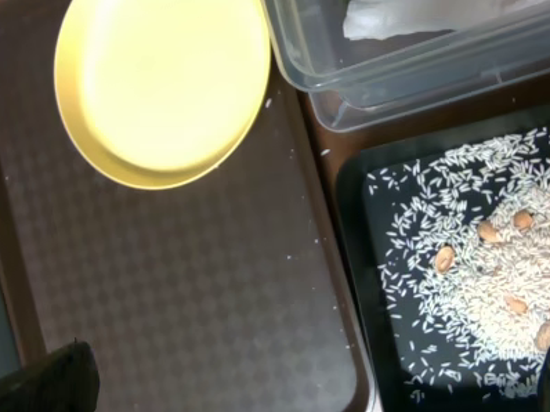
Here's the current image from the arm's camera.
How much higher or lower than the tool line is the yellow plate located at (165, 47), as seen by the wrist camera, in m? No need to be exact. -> up by 0.05 metres
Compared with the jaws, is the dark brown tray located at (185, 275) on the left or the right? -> left
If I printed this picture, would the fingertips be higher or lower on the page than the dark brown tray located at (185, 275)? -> lower
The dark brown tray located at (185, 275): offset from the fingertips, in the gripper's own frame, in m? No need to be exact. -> left by 0.10 metres / down by 0.11 metres / forward by 0.23 metres
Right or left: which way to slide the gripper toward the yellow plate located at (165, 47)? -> left
